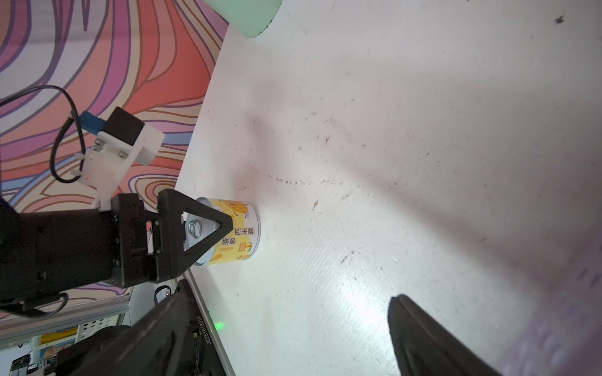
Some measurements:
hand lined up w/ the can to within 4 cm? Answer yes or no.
no
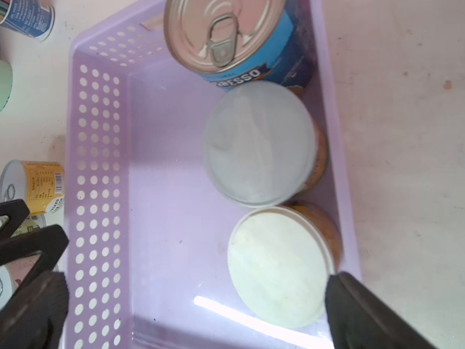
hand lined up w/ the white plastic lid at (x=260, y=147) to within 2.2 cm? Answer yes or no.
no
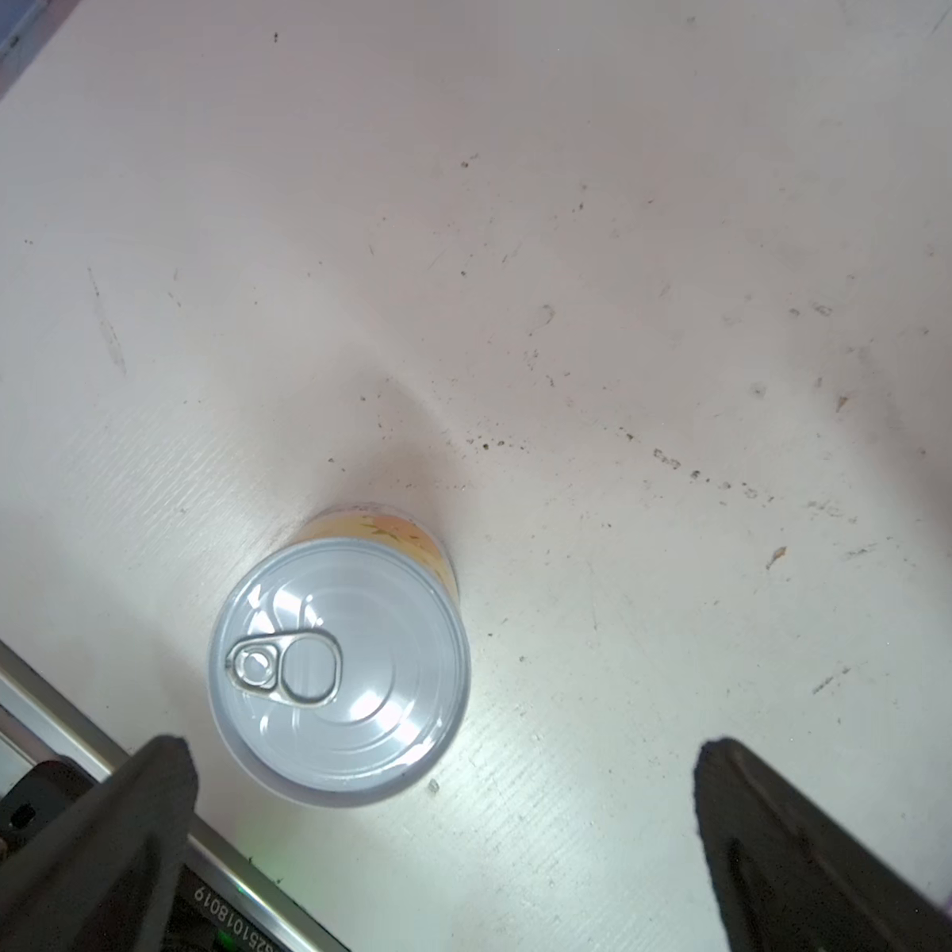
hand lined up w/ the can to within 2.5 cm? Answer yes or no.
no
